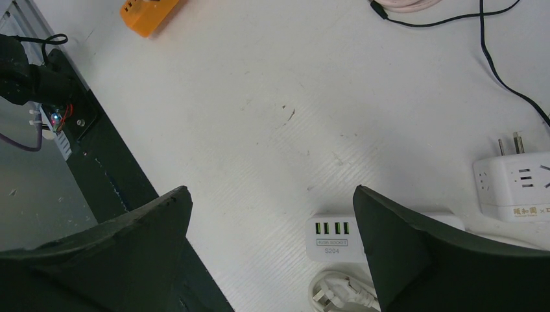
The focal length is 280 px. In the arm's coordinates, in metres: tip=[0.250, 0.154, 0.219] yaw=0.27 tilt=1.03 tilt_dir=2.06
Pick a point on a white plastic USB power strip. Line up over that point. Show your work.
White plastic USB power strip: at (333, 237)
Going straight down, the gripper lands at: (332, 190)
Offset right in the image ≈ 0.004 m
Offset up in the image ≈ -0.052 m
Image right, in the arm's axes = (cos(yaw), sin(yaw)) = (cos(0.27), sin(0.27)) = (0.964, 0.267)
Image up, in the arm's axes = (-sin(yaw), cos(yaw)) = (-0.267, 0.964)
Move = offset right × image right + offset up × image up = 0.004 × (0.964, 0.267) + (-0.052) × (-0.267, 0.964) = (0.018, -0.049) m
New position = tip + move = (0.250, 0.154) + (0.018, -0.049) = (0.268, 0.105) m
Length of the move = √(0.018² + (-0.049)²) = 0.052 m
Lined up before moving (within 0.02 m)? 0.052 ≥ 0.02, so no
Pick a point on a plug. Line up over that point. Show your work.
Plug: at (512, 175)
Going straight down, the gripper lands at: (332, 190)
Offset right in the image ≈ 0.161 m
Offset up in the image ≈ 0.012 m
Image right, in the arm's axes = (cos(yaw), sin(yaw)) = (cos(0.27), sin(0.27)) = (0.964, 0.267)
Image up, in the arm's axes = (-sin(yaw), cos(yaw)) = (-0.267, 0.964)
Move = offset right × image right + offset up × image up = 0.161 × (0.964, 0.267) + 0.012 × (-0.267, 0.964) = (0.152, 0.055) m
New position = tip + move = (0.250, 0.154) + (0.152, 0.055) = (0.402, 0.209) m
Length of the move = √(0.152² + 0.055²) = 0.162 m
Lined up before moving (within 0.02 m)? 0.162 ≥ 0.02, so no
